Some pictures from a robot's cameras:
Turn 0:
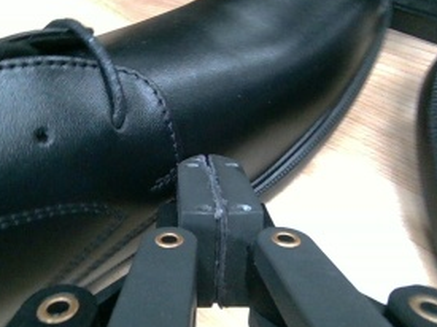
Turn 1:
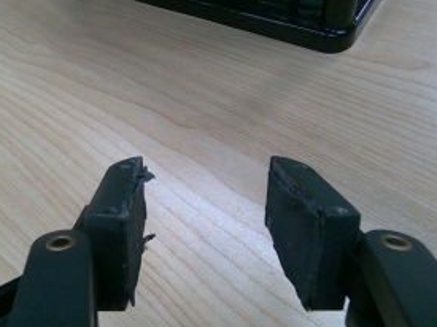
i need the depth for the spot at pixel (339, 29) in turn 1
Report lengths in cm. 19.7 cm
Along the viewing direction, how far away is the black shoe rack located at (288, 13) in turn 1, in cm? 20.9 cm
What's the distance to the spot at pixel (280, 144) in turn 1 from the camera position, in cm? 18.0 cm
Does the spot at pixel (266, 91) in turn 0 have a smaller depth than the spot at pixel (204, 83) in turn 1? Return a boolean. True
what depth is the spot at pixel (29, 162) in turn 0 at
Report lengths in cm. 7.3 cm
